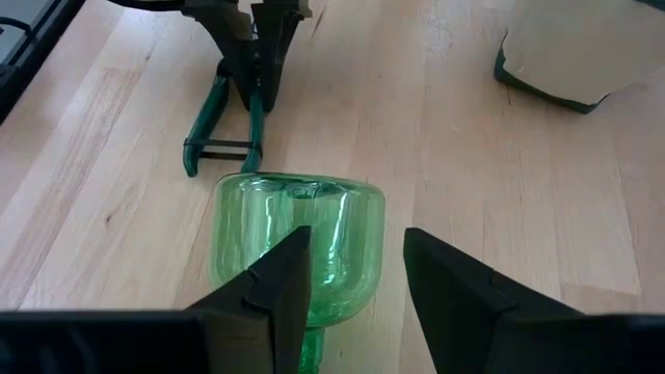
Depth-wise, which is further back, pixel <272, 286> or pixel <209, 145>? Pixel <209, 145>
Can you estimate how far pixel <209, 145> is from pixel <23, 296> in inches? Round it. About 6 inches
Work out how far pixel <23, 296> is from the camera's viewpoint. Give it in inches. Round it. About 8 inches
Pixel <203, 48> — depth in inches? Round it. About 11 inches
Along the viewing direction, how far away is pixel <533, 130> in inches? Round it. About 10 inches
Please tell me the depth of pixel <548, 199> as seen from the camera. Give it in inches. Round it. About 9 inches
